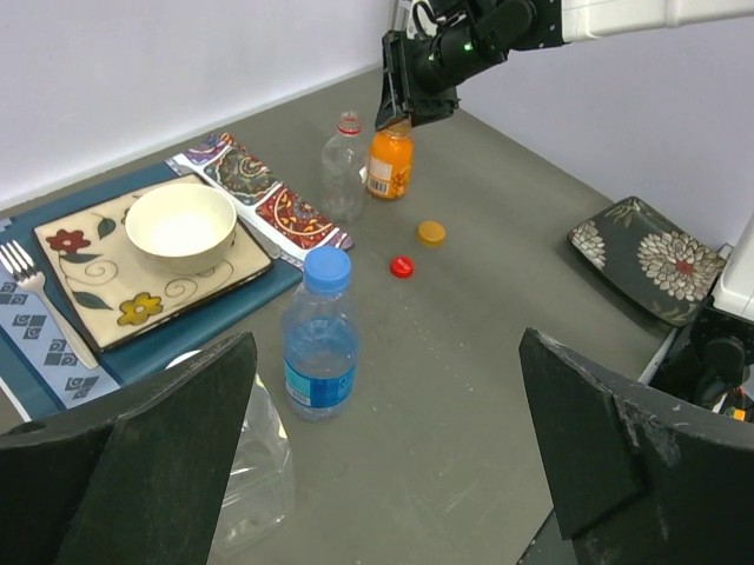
Input: Tell me the gap between the fingertips and the red cap at pixel column 402, row 267. (Unit: millimeters) Just the number.
Output: 450
